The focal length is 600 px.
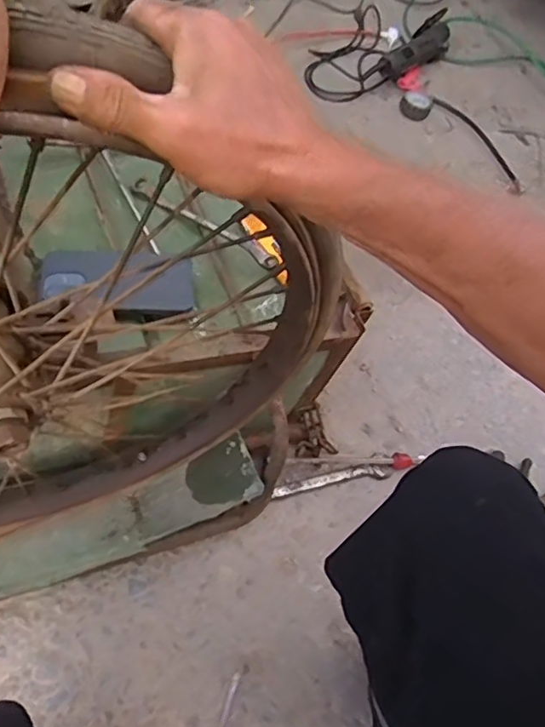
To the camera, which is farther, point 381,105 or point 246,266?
point 381,105

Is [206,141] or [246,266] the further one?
[246,266]

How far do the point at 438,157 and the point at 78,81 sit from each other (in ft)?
4.09

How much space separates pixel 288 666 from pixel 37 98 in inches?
30.75

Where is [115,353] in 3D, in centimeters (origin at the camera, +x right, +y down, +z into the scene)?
(-17.0, -1.1, 65.0)

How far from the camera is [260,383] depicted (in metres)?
0.62

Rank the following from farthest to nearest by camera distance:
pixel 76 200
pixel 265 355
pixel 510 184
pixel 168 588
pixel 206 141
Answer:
pixel 510 184, pixel 168 588, pixel 76 200, pixel 265 355, pixel 206 141

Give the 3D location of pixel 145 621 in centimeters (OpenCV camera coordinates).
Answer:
(-17.7, 35.8, 83.5)

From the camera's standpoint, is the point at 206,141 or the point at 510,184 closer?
the point at 206,141

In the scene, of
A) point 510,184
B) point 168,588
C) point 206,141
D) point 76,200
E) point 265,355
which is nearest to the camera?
point 206,141

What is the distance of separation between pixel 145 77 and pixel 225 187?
70 millimetres

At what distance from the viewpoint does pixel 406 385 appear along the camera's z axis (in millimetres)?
1080

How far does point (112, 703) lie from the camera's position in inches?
30.89

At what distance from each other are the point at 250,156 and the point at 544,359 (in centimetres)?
18.7

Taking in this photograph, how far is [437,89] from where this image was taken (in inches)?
57.07

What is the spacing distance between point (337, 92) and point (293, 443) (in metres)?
0.94

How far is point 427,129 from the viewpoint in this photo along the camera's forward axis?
4.598 ft

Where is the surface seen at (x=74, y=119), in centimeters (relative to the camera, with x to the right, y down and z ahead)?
(-9.6, -11.8, 28.9)

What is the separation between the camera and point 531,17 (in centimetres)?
160.2

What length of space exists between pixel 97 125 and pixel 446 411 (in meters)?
0.89

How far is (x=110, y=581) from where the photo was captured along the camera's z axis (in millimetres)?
862

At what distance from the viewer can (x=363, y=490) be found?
0.96 metres

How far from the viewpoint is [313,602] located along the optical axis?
0.88 metres
